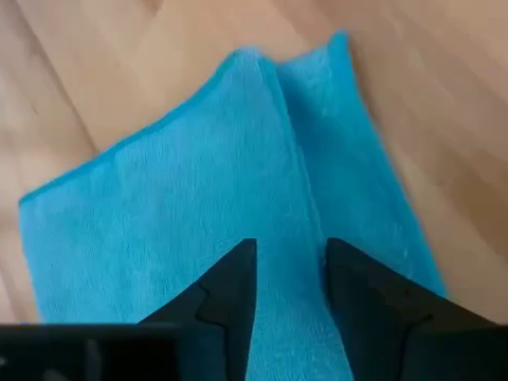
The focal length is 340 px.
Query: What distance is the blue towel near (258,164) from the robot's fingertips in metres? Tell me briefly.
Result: About 0.036 meters.
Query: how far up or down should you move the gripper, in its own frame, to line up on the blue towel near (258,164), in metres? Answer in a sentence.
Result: You'd move 0.021 meters up.
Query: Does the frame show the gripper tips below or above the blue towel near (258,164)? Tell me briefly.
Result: In the frame, the gripper tips are below the blue towel near (258,164).
